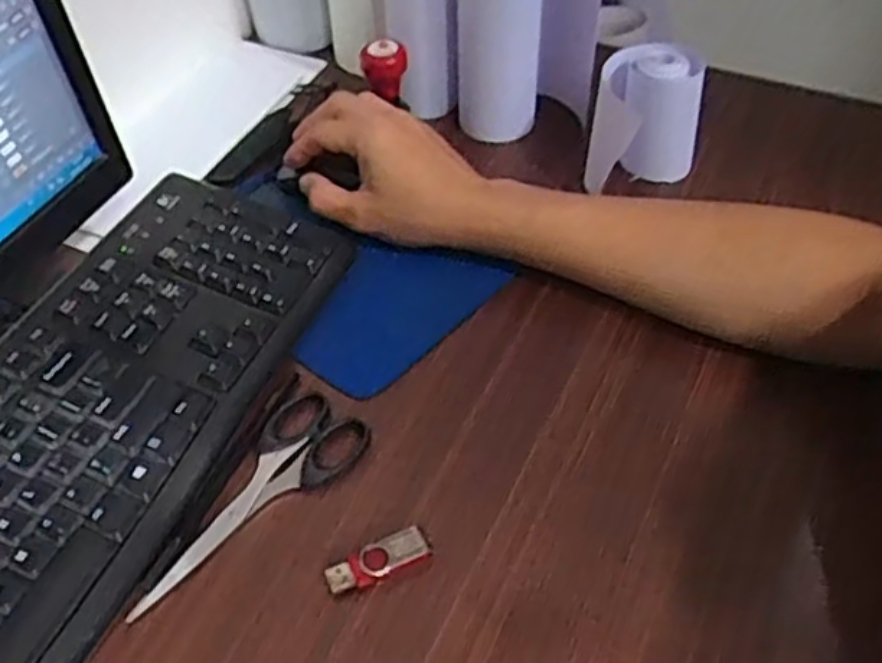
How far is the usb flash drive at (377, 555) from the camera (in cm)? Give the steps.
Edge pixels: (327, 587), (425, 536)
Physical size parallel to the image plane: about 5.5 cm
Apparent size = sqrt((425 - 327)^2 + (587 - 536)^2) = 110 px
Focal length: about 870 px
Distance = focal length * physical size / apparent size = 870 * 5.5 / 110 = 43.5 cm
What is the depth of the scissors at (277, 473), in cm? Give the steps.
Edge pixels: (129, 613), (369, 441)
Physical size parallel to the image plane: about 15.7 cm
Apparent size = sqrt((369 - 129)^2 + (613 - 441)^2) = 295 px
Distance = focal length * physical size / apparent size = 870 * 15.7 / 295 = 46.3 cm
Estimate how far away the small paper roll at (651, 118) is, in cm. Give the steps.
Edge pixels: (645, 43), (646, 181)
Physical size parallel to the image plane: about 9.7 cm
Apparent size = sqrt((646 - 645)^2 + (181 - 43)^2) = 138 px
Distance = focal length * physical size / apparent size = 870 * 9.7 / 138 = 61.2 cm
